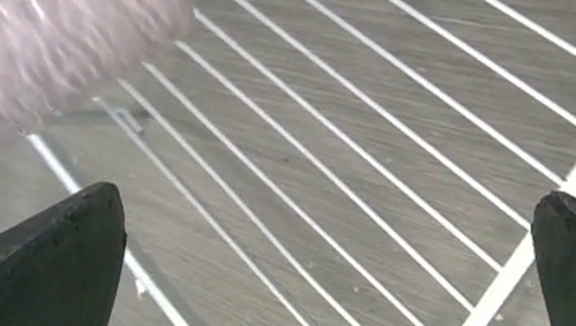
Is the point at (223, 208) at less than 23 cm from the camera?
No.
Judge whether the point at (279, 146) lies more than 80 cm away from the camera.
No.
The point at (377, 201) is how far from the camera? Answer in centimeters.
39
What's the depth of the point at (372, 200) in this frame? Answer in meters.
0.40
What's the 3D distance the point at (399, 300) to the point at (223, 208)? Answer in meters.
0.14
